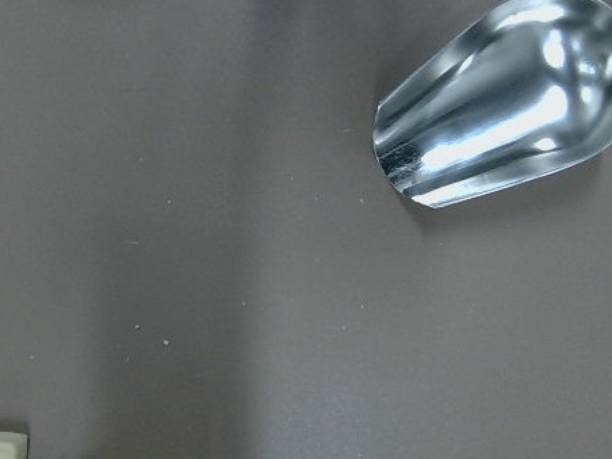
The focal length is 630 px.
From the viewpoint of this photo, the surface at (350, 371) is 378 mm away.
Seen from the camera, the surface at (373, 18) lies at a depth of 375 mm.
distance from the surface at (469, 171) to the surface at (350, 371) is roughly 137 mm
By my estimate, the surface at (469, 171) is 355 mm from the camera.
The real-world distance between the surface at (493, 118) and the surface at (10, 80) is approximately 288 mm.
The estimated depth of the surface at (198, 146) from the camera is 377 mm.
The z-distance from the camera to the surface at (493, 118) is 351 mm.
